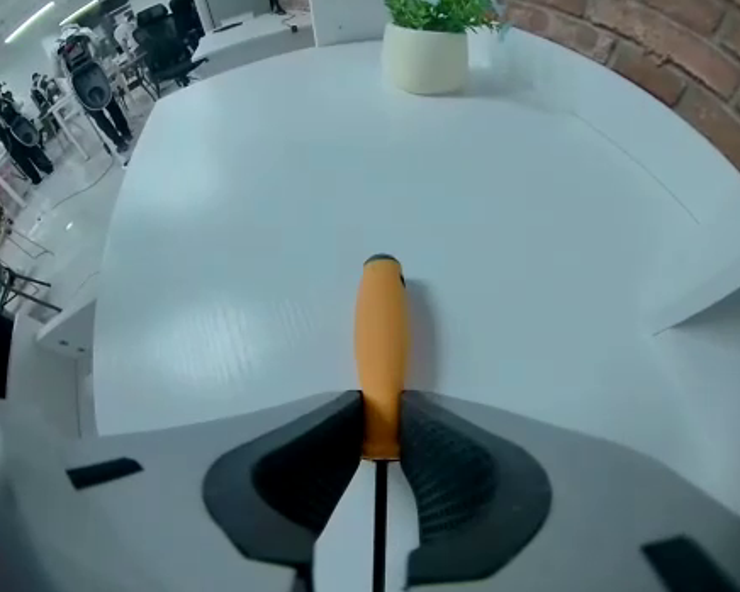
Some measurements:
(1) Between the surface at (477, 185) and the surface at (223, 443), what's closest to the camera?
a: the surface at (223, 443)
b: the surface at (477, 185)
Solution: a: the surface at (223, 443)
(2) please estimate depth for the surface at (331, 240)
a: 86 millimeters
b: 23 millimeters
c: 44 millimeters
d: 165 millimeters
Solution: d: 165 millimeters
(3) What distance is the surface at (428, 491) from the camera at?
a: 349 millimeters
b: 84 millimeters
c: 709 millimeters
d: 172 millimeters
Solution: b: 84 millimeters
